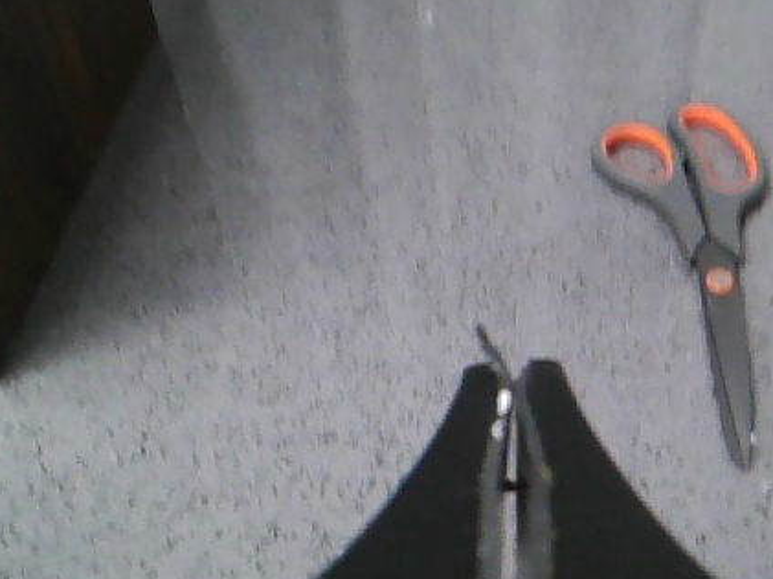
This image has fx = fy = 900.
Must the jaws be moved left so they line up with the scissors located at [698, 171]?
a: No
b: Yes
a
Determine if the end effector, advanced 500mm along its pointing direction, would still be short of the scissors located at [698, 171].
a: No
b: Yes
a
